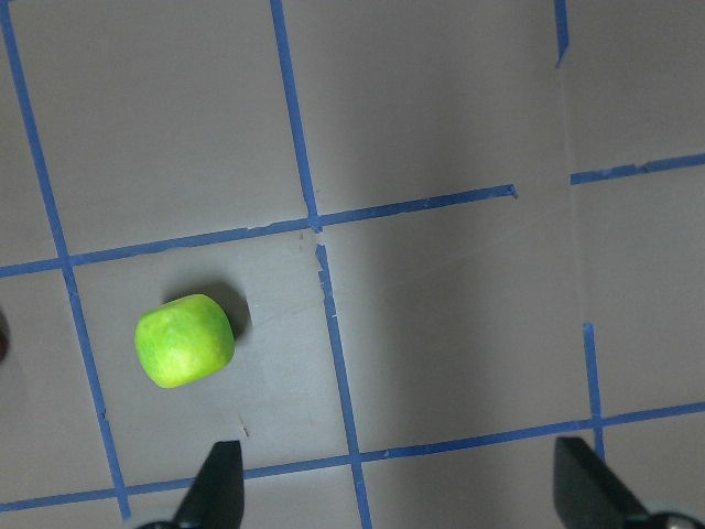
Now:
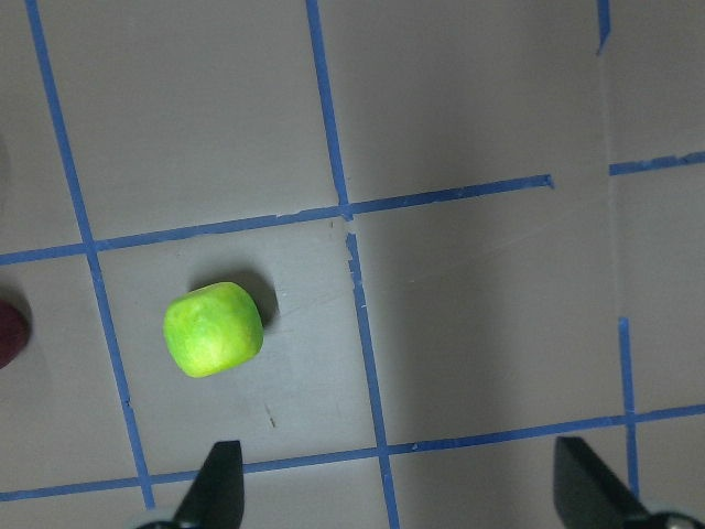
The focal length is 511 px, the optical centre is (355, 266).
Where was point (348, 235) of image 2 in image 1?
[318, 246]
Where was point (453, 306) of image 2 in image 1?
[422, 315]
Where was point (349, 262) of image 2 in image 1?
[320, 273]
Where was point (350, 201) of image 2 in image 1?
[319, 213]
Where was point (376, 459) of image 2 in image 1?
[348, 466]
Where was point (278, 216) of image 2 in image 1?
[249, 229]
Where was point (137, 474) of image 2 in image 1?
[113, 485]
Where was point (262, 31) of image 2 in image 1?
[230, 50]
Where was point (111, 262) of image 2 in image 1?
[86, 276]
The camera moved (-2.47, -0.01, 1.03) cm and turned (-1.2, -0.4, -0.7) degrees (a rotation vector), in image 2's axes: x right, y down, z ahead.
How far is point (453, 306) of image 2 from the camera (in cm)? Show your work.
In image 1: (422, 315)
Lens distortion: small
Corrected for the turn = (422, 315) rotated by (1.2, 0.4, 0.7) degrees = (425, 305)
Shift in x = 425 − 453 = -28 px
Pixels from centre = 425 − 355 = 70 px
Depth = (focal length × move right − pixels from centre × move ahead) / shift = (511 × (-2.47) − 70 × 1.03) / (-28) = (-1262.17 − 72.1) / (-28) = -1334.27 / (-28) = 47.7 cm
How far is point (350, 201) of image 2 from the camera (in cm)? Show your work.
In image 1: (319, 213)
Lens distortion: small
Corrected for the turn = (319, 213) rotated by (1.2, 0.4, 0.7) degrees = (323, 202)
Shift in x = 323 − 350 = -27 px
Pixels from centre = 323 − 355 = -32 px
Depth = (focal length × move right − pixels from centre × move ahead) / shift = (511 × (-2.47) − (-32) × 1.03) / (-27) = (-1262.17 − (-32.96)) / (-27) = -1229.21 / (-27) = 45.5 cm
